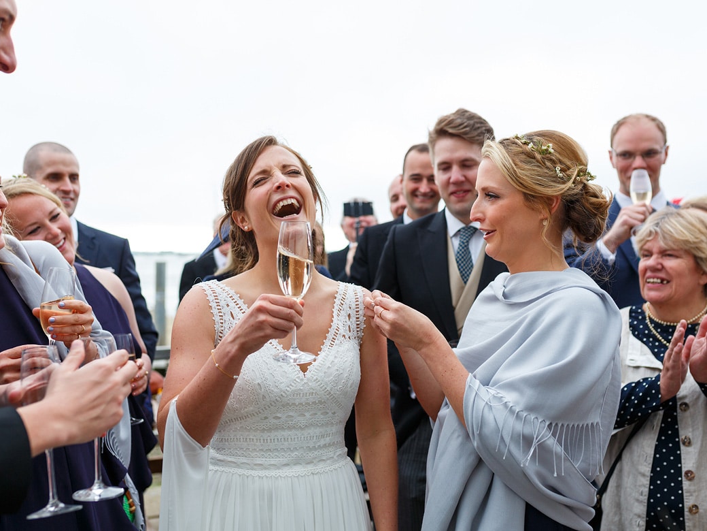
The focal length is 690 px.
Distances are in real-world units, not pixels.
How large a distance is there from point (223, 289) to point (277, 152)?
644 millimetres

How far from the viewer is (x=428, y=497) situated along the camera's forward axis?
2.65 m

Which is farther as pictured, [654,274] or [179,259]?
[179,259]

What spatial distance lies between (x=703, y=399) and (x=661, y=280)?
0.68 m

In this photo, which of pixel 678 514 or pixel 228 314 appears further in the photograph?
pixel 678 514

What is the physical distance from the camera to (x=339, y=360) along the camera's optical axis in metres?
2.69

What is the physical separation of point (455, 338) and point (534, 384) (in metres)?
1.57

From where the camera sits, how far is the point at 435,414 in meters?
2.89

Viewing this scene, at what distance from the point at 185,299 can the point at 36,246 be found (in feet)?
3.06

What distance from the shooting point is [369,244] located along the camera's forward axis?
5.31 metres

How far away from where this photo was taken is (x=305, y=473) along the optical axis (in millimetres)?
2625

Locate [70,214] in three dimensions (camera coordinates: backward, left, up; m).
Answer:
(-5.57, 2.32, 0.41)

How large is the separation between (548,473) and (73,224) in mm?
4263

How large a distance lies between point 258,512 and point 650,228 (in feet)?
9.03

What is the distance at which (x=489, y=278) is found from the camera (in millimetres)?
4071

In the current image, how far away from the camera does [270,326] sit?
7.15 ft

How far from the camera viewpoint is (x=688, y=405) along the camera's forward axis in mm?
3438

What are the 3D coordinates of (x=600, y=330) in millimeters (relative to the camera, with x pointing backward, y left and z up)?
(-2575, -923, -243)

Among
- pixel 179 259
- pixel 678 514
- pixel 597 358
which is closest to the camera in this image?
pixel 597 358

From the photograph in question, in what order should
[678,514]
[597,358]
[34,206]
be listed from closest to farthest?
[597,358] < [678,514] < [34,206]

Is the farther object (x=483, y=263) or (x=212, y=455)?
(x=483, y=263)

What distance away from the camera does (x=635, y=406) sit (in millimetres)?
3386

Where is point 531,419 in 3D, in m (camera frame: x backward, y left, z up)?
(-2.45, -0.63, -0.55)
